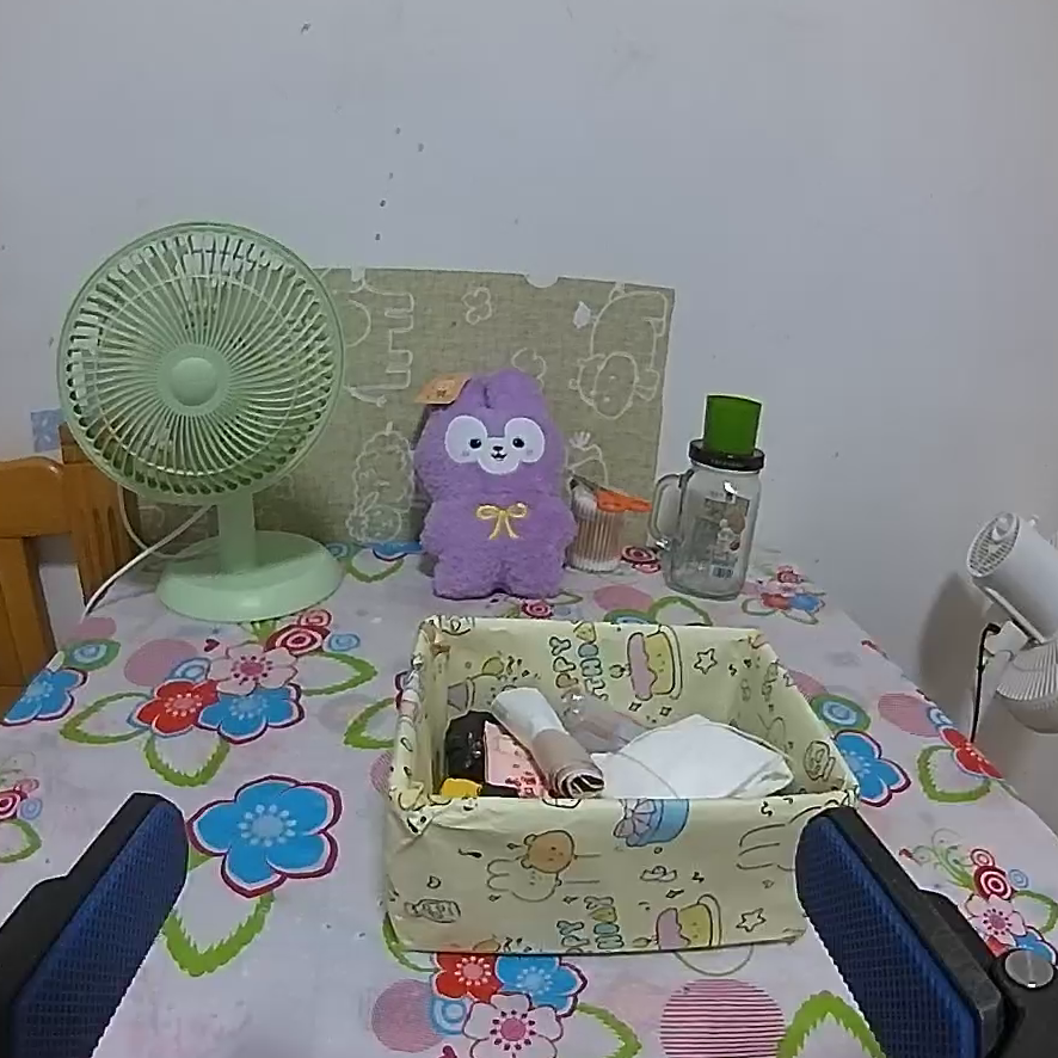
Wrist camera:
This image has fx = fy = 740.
Input: Suppose this photo were printed on window glass so it reads correctly from indoors. Seen from outdoors, is the purple plush toy at pixel [490, 454] to the right or left of the green desk fan at pixel [197, 362]?
A: left
B: right
Output: A
Input: Which way should the wrist shift in the image, left or right, to go from hovering above the green desk fan at pixel [197, 362] to hovering above the purple plush toy at pixel [490, 454]?
A: right
B: left
Output: A
